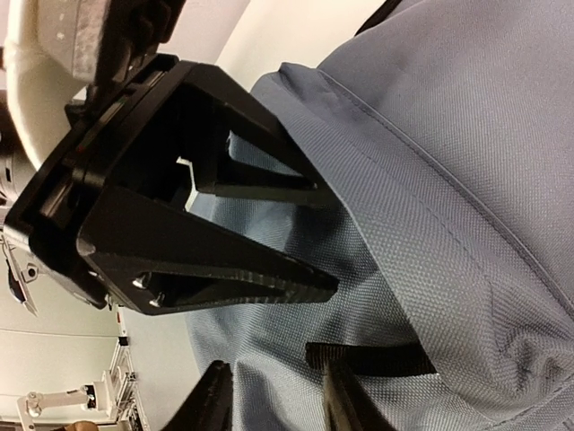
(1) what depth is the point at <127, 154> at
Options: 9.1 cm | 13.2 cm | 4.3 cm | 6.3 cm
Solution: 9.1 cm
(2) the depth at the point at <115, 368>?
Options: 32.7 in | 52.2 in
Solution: 32.7 in
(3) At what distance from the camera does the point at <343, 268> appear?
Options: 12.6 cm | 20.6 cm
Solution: 12.6 cm
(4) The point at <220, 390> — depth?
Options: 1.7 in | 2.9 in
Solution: 2.9 in
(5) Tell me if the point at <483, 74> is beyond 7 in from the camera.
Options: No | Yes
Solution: No
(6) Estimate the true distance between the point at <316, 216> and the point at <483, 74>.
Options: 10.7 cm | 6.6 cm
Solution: 10.7 cm
